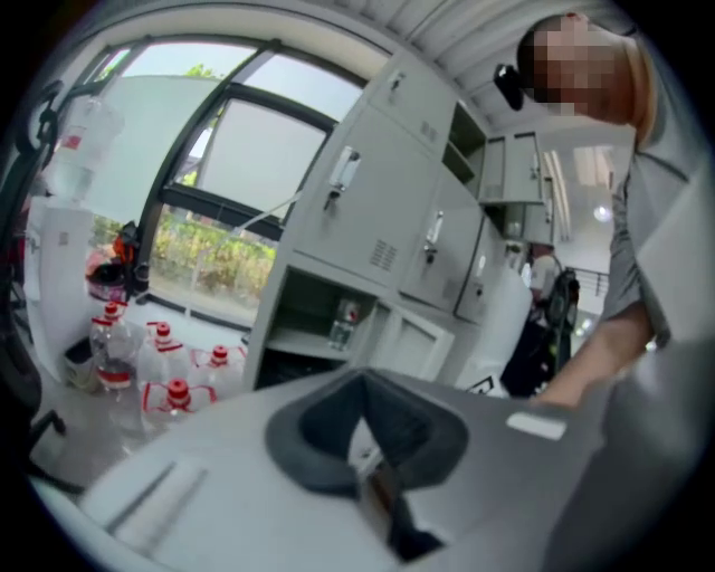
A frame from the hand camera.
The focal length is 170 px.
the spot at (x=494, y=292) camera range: 0.70 m.
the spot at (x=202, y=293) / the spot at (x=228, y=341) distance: 0.38 m.
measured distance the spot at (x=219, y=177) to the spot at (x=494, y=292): 1.70 m.
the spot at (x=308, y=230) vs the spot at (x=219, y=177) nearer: The spot at (x=308, y=230).
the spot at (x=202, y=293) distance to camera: 0.86 m.
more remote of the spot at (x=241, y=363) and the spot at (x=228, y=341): The spot at (x=228, y=341).
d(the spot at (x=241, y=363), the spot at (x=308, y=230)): 0.67 m.
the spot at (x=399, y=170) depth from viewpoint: 0.39 m.
